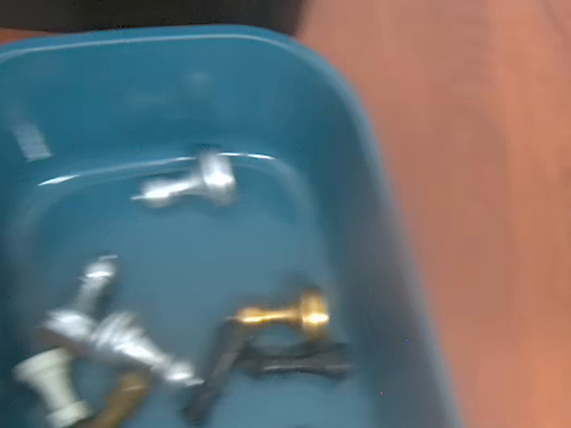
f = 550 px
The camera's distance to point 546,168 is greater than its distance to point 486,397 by 6.0 centimetres.
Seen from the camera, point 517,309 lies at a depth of 27.3 centimetres.
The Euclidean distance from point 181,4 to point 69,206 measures 10.3 centimetres.
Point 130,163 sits 27.9 centimetres from the camera.
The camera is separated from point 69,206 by 26.9 centimetres.
